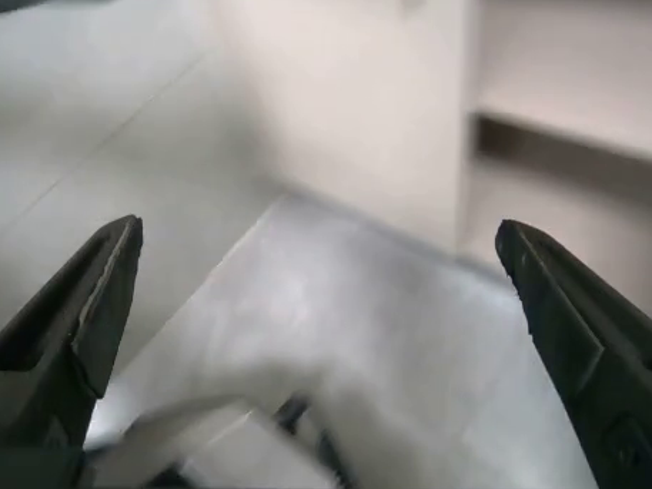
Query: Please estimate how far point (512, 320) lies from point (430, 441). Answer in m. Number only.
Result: 0.238
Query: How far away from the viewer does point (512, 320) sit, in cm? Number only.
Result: 78.1
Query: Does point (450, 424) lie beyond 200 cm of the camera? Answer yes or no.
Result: No.
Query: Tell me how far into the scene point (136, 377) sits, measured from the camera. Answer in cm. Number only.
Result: 85.6
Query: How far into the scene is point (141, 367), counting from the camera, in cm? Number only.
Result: 86.5
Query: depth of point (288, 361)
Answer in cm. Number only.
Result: 81.8
